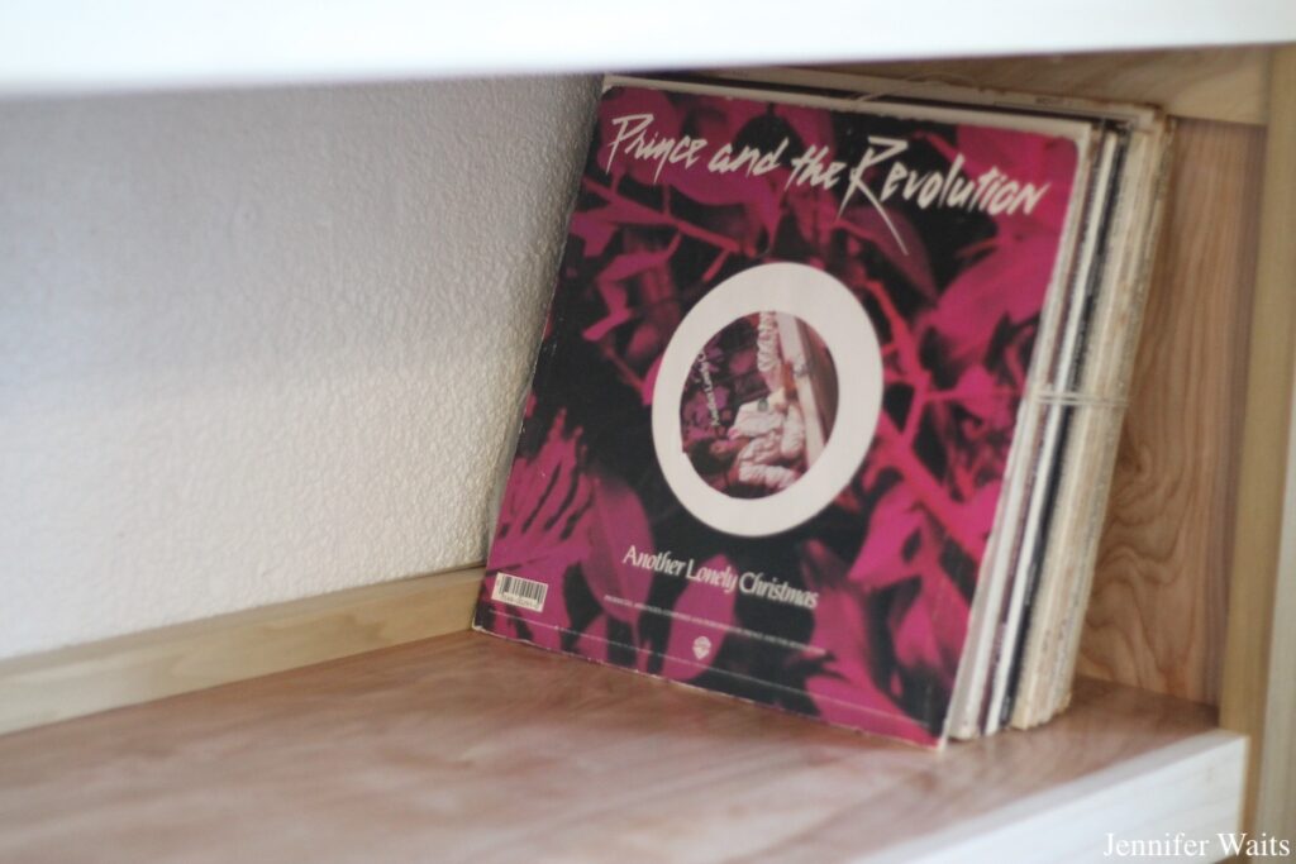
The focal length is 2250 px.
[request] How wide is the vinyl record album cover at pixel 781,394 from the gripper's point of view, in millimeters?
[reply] 312 millimeters
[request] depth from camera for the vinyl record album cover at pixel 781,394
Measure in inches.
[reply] 45.7 inches
